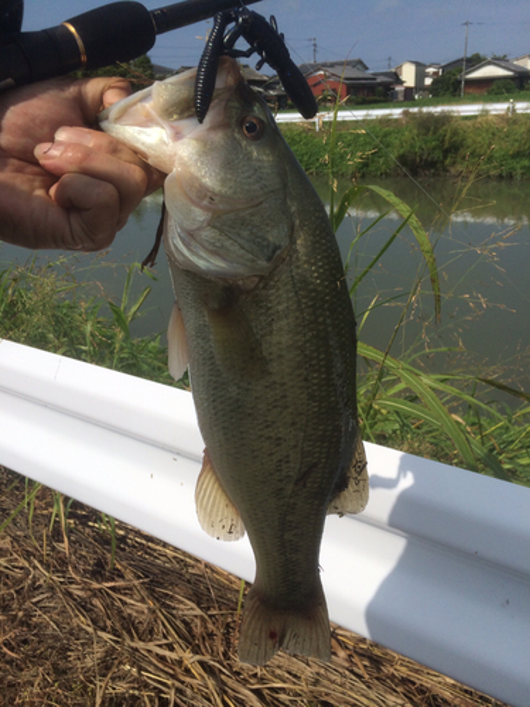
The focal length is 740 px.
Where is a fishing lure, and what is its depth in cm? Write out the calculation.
Pixel: (259, 45)
Edge pixels: (207, 41), (314, 96)
Size in pixels = √((314 − 207)² + (96 − 41)²) = 120 px
Actual size ≈ 6.0 cm
Depth = focal length × actual size / size in pixels = 740 × 6.0 / 120 = 37.0 cm
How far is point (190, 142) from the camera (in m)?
0.403
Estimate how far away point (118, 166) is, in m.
0.421
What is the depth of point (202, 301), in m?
0.417
